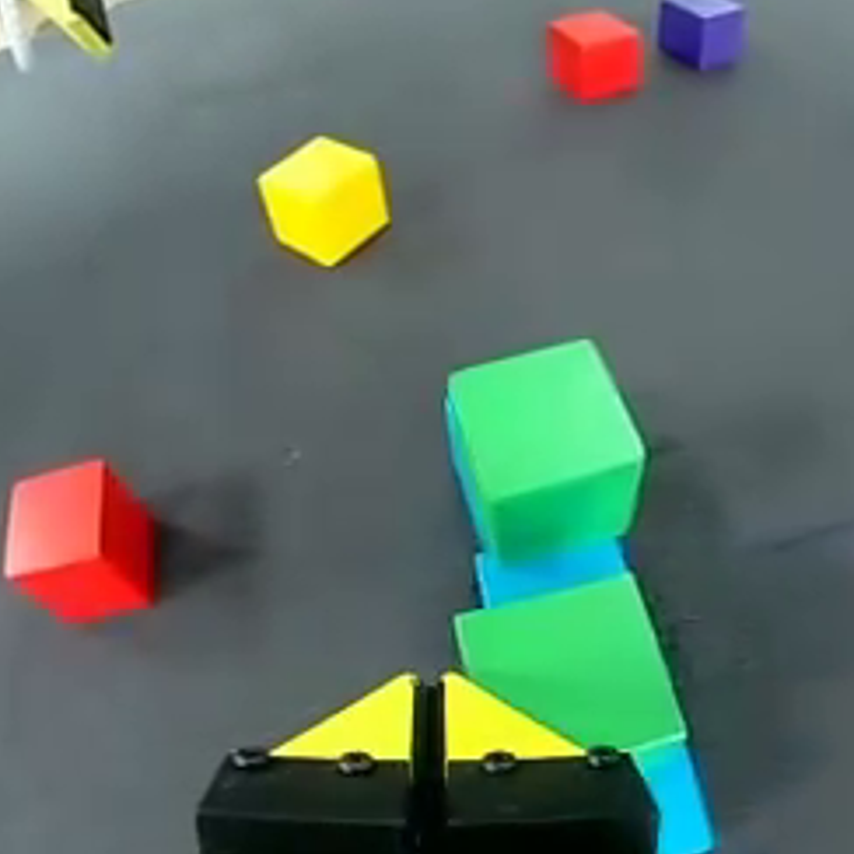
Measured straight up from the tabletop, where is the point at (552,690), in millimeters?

Approx. 59 mm

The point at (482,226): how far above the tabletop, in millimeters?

Approx. 0 mm

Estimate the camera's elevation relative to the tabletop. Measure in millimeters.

Approx. 171 mm

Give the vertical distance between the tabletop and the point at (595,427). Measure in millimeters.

Approx. 58 mm

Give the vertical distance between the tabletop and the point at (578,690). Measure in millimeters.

Approx. 59 mm

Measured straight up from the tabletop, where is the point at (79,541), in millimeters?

Approx. 30 mm

